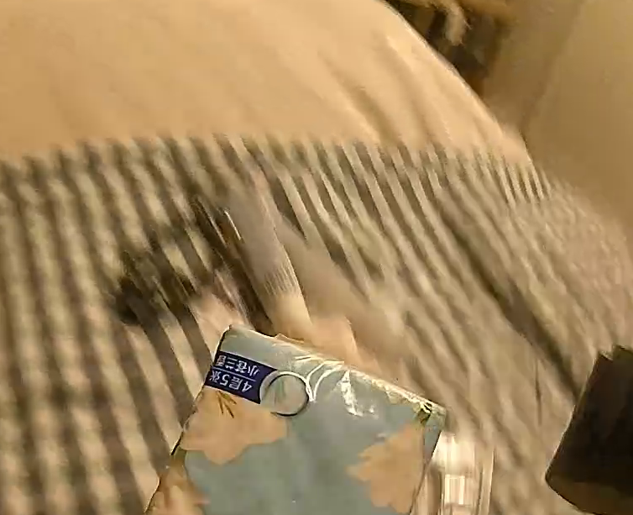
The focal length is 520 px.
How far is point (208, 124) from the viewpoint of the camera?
0.38m

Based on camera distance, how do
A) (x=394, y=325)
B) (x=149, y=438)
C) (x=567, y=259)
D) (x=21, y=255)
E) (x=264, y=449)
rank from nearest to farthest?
(x=264, y=449) → (x=149, y=438) → (x=21, y=255) → (x=394, y=325) → (x=567, y=259)

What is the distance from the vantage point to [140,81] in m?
0.38

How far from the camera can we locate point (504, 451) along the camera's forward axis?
0.26 m

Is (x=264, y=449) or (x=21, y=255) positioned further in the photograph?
(x=21, y=255)

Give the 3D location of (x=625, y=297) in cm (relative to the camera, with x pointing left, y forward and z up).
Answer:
(-28.6, 41.5, -1.8)

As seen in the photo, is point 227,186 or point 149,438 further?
point 227,186

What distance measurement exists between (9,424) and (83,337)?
6.1cm

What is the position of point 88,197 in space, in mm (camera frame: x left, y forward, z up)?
(142, 306, 45)

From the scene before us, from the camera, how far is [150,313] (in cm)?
26.6

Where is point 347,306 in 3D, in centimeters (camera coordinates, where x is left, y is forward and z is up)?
(-1.8, 30.1, -2.8)

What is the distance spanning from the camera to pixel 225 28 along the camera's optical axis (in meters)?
0.47

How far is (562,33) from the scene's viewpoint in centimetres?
182.5

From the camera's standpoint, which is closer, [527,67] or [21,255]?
[21,255]

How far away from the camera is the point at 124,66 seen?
0.39 metres

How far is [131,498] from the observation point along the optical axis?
0.19 metres

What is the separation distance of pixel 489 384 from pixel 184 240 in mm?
207

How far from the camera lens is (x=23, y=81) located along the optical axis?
1.107ft

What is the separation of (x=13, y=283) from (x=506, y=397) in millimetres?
299

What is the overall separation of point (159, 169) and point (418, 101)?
0.30 metres

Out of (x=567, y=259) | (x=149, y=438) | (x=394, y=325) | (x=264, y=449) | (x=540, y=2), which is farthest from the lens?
(x=540, y=2)

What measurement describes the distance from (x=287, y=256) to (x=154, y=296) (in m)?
0.08

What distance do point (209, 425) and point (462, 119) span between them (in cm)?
52.0
